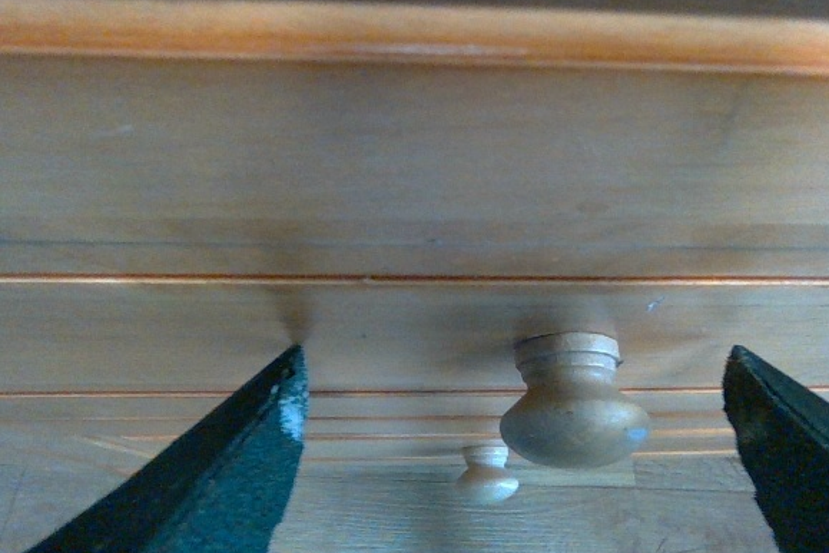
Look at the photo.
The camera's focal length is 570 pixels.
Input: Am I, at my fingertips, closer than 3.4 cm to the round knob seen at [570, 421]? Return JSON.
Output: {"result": true}
